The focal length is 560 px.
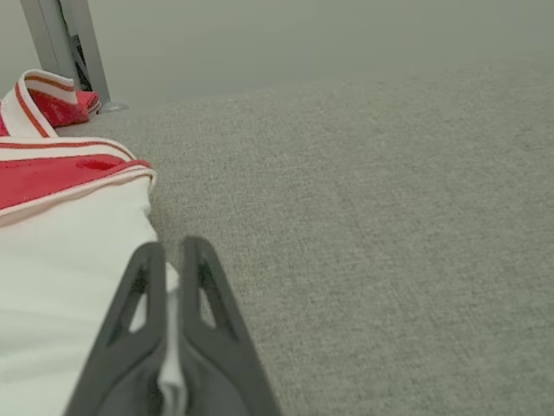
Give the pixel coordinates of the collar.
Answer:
(23, 124)

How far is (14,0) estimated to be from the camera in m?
0.543

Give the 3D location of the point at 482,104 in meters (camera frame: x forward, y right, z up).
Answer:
(0.329, 0.108, 0.056)

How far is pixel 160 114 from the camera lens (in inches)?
13.26

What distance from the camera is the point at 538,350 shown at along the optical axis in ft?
0.615

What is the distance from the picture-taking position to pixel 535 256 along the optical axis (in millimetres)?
223

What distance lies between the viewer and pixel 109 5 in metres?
0.576

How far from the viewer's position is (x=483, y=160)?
10.89 inches

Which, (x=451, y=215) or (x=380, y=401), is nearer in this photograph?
(x=380, y=401)

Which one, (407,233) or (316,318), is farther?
(407,233)

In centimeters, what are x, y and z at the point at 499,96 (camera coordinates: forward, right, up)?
(33.7, 12.0, 6.2)

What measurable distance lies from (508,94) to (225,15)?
13.91 inches

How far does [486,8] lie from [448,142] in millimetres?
432

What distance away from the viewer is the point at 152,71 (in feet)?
2.059

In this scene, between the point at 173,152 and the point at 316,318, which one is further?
the point at 173,152

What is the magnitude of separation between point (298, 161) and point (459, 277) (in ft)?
0.320

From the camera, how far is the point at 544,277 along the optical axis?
21.4cm

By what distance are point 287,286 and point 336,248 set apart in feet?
0.091
